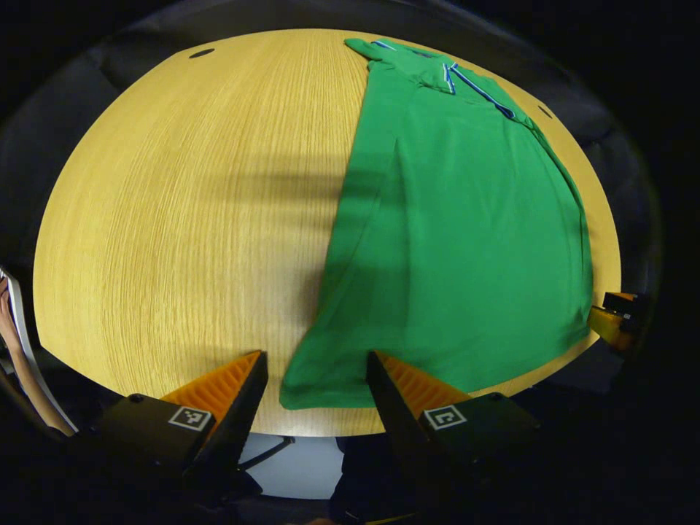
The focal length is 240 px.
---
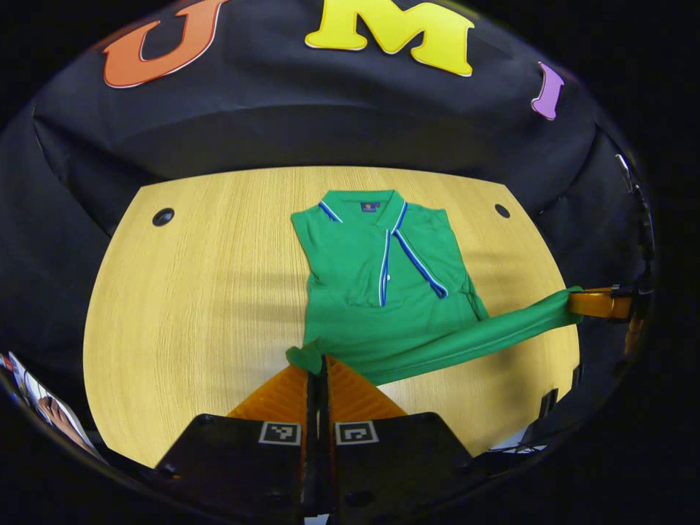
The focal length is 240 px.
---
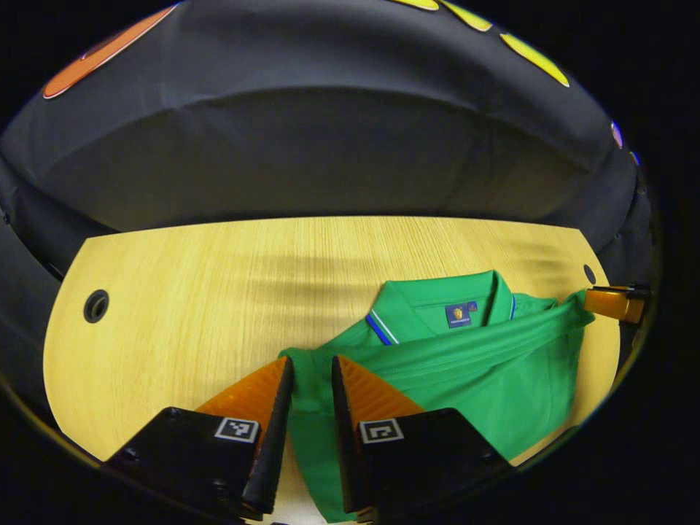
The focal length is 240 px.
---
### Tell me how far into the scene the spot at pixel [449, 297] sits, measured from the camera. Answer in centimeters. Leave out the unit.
21.9

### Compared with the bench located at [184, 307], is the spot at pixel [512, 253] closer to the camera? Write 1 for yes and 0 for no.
0

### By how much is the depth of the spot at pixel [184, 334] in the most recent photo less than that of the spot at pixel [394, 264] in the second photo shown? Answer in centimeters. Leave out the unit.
11.4

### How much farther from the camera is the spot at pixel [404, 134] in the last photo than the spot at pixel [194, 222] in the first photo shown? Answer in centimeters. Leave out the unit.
5.3

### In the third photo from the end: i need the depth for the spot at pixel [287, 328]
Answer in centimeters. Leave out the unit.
14.8

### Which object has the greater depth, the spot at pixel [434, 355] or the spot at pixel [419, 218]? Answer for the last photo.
spot at pixel [419, 218]

